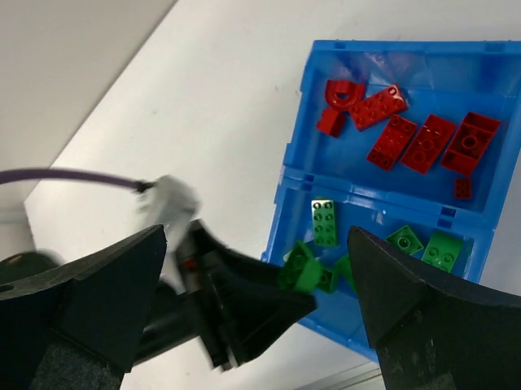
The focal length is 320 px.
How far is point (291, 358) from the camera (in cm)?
47.1
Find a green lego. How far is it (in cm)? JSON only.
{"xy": [444, 247], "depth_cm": 35.4}
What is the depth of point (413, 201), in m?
0.289
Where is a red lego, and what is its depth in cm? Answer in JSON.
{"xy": [436, 130], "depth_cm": 36.0}
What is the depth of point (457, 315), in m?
0.063
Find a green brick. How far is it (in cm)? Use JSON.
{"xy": [322, 207], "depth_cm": 43.3}
